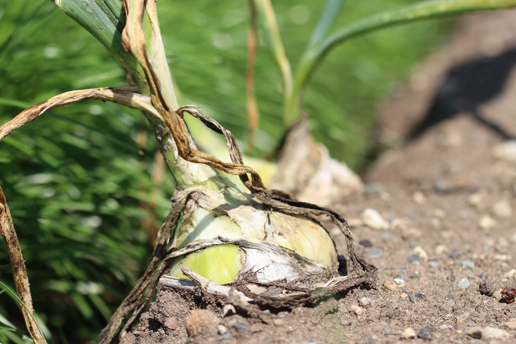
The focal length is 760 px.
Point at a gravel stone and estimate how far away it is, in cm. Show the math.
Location: (200, 322)
Edges: (184, 325), (218, 318)
Span in pixels = √((218 − 184)² + (325 − 318)²) = 35 px
Physical span ≈ 1.7 cm
Depth = focal length × physical span / span in pixels = 760 × 1.7 / 35 = 36.9 cm
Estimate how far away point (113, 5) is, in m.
0.383
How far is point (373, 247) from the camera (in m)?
0.486
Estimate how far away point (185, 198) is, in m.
0.402
